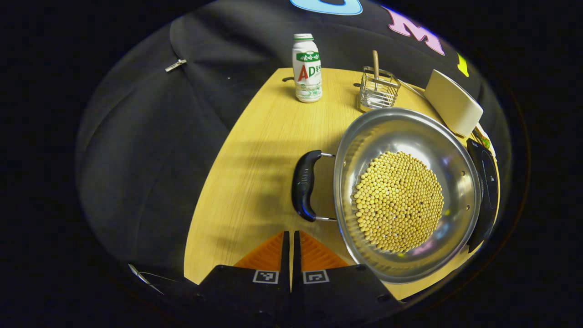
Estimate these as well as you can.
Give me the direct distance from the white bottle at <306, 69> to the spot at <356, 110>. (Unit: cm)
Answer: 15.4
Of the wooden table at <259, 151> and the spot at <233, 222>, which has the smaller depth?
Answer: spot at <233, 222>
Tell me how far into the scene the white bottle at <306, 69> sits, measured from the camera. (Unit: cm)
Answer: 22.7
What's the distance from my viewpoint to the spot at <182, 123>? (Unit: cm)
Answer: 43.2
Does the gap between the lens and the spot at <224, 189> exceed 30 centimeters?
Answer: no
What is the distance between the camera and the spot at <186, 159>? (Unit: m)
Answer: 0.492
